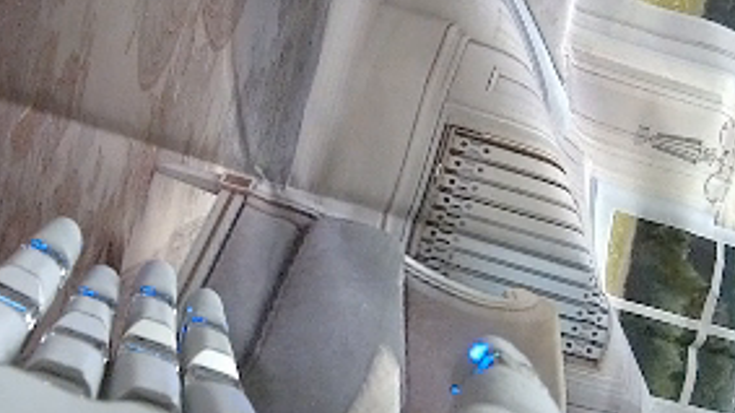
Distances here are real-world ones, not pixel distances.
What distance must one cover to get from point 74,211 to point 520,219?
33.9 centimetres

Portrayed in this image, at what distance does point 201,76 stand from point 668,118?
492 mm

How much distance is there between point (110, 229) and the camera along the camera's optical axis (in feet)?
1.227

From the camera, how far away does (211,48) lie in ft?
1.352

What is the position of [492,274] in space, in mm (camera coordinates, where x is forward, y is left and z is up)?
(489, -92, -52)

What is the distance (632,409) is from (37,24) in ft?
1.818

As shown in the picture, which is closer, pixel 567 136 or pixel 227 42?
pixel 227 42

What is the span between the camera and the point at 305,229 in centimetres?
43.8

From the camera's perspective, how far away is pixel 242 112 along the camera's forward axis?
424 mm

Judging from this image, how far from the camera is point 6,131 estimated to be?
35.7cm

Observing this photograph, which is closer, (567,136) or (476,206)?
(476,206)

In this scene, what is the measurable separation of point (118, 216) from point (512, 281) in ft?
1.020

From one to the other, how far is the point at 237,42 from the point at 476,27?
0.175 m

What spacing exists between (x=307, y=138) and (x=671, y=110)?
0.417m

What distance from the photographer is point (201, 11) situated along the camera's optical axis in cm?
40.7

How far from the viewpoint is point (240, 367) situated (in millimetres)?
402

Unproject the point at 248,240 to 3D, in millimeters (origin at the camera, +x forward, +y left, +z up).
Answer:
(417, 90, -23)

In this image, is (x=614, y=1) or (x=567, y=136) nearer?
(x=567, y=136)

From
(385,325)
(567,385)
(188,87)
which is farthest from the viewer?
(567,385)

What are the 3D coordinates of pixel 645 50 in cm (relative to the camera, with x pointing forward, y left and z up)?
(67.5, -26.4, 13.9)

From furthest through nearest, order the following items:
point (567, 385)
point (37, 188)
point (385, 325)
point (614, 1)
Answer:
point (614, 1) > point (567, 385) > point (385, 325) > point (37, 188)

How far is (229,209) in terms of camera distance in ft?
1.363

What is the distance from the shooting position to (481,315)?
48.7 centimetres
